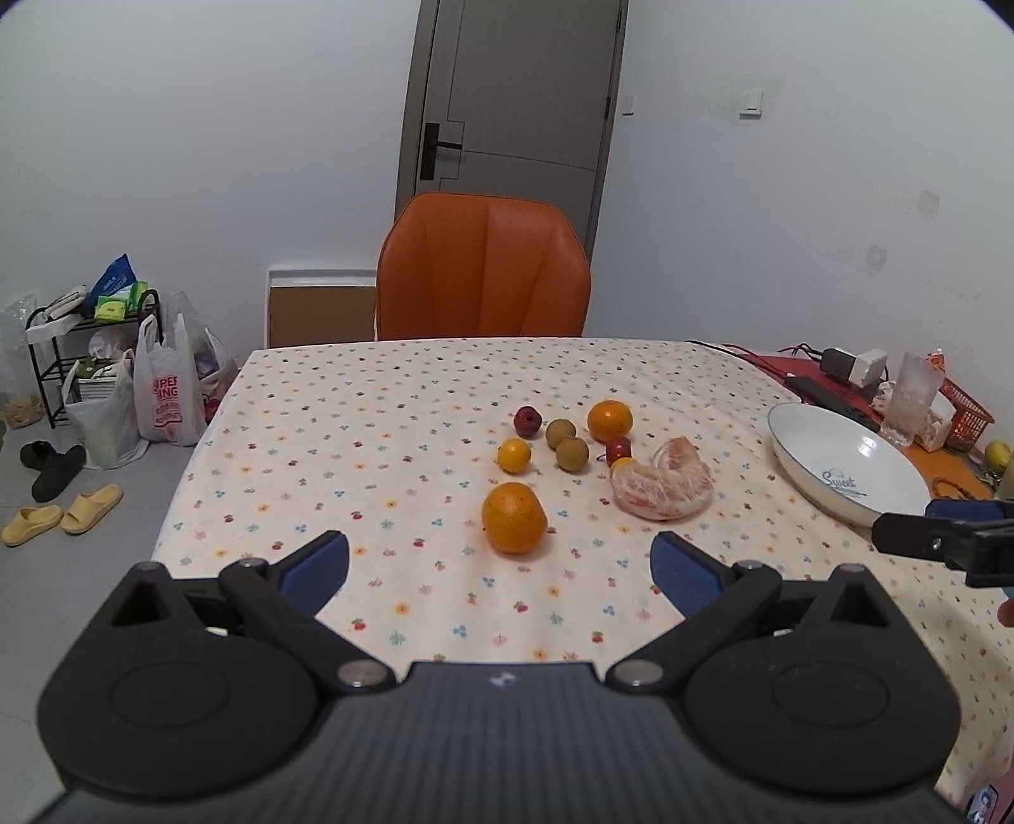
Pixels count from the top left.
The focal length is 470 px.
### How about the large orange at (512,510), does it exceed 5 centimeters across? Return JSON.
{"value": false}

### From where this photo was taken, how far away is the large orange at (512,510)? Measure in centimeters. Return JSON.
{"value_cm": 27.4}

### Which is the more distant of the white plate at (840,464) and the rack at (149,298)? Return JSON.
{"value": "rack"}

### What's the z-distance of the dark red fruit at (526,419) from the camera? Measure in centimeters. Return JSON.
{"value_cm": 41.0}

